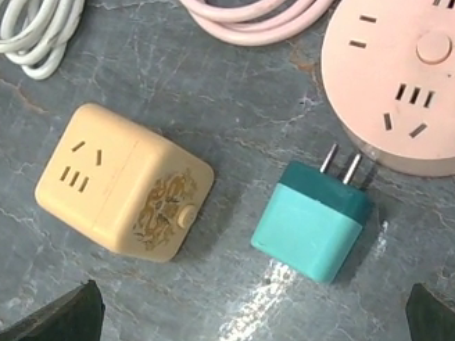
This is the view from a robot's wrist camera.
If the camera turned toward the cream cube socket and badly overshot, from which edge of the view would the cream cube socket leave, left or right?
Right.
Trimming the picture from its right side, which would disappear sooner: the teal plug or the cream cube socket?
The teal plug.
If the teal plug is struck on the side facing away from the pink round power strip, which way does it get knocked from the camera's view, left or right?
Right.
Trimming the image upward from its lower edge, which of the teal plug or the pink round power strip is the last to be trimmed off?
The pink round power strip.
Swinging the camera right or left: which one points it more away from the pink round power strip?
Left.
